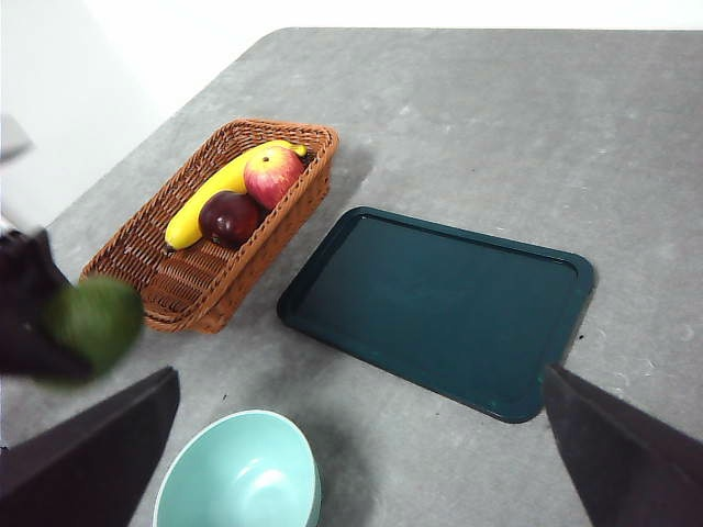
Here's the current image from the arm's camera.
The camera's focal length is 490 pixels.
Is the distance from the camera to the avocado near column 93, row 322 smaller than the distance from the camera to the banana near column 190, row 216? Yep
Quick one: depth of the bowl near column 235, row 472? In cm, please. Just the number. 38.9
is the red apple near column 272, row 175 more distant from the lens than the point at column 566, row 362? Yep
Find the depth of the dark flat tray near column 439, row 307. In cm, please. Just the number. 44.7
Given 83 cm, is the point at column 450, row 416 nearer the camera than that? Yep
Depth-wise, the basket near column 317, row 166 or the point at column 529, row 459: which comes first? point at column 529, row 459
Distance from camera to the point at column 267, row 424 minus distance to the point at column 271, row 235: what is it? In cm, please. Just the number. -15.3
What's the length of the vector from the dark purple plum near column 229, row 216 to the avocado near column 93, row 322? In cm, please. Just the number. 25.9
